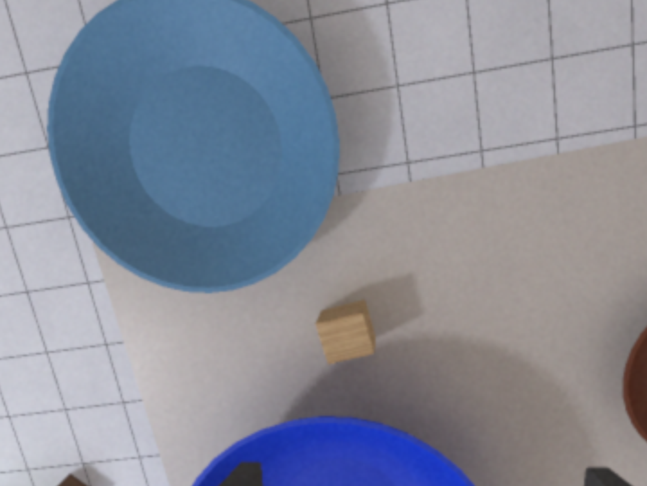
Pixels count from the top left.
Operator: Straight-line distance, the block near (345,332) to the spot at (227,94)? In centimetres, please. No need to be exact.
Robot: They're about 14 centimetres apart.
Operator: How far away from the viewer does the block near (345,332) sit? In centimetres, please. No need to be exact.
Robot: The camera is 28 centimetres from the block near (345,332).
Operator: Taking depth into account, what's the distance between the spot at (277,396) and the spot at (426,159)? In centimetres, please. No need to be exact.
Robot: I get 16 centimetres.
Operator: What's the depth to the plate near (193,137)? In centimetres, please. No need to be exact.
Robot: Depth: 29 centimetres.
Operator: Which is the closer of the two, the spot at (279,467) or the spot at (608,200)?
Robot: The spot at (608,200), I think.
